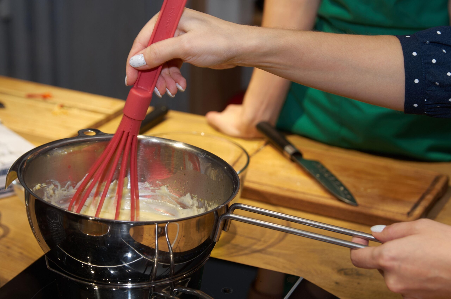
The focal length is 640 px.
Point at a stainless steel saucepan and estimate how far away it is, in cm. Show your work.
Pixel: (139, 240)
Edges: (6, 183), (374, 240)
Apparent span = sqrt((374 - 6)^2 + (240 - 183)^2) = 372 px
Real span ≈ 31.1 cm
Distance from the camera = focal length * real span / apparent span = 640 * 31.1 / 372 = 53.5 cm
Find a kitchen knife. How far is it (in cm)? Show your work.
Pixel: (308, 164)
Edges: (258, 123), (357, 204)
Apparent span = sqrt((357 - 258)^2 + (204 - 123)^2) = 128 px
Real span ≈ 15.6 cm
Distance from the camera = focal length * real span / apparent span = 640 * 15.6 / 128 = 78.0 cm
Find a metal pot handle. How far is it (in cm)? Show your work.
Pixel: (287, 229)
Edges: (220, 215), (379, 241)
Apparent span = sqrt((379 - 220)^2 + (241 - 215)^2) = 161 px
Real span ≈ 12.8 cm
Distance from the camera = focal length * real span / apparent span = 640 * 12.8 / 161 = 50.9 cm
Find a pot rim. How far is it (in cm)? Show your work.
Pixel: (104, 138)
Edges: (16, 161), (240, 186)
Apparent span = sqrt((240 - 16)^2 + (186 - 161)^2) = 225 px
Real span ≈ 20.3 cm
Distance from the camera = focal length * real span / apparent span = 640 * 20.3 / 225 = 57.7 cm
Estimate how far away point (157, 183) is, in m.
0.650
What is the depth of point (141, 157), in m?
0.635
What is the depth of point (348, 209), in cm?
70.9
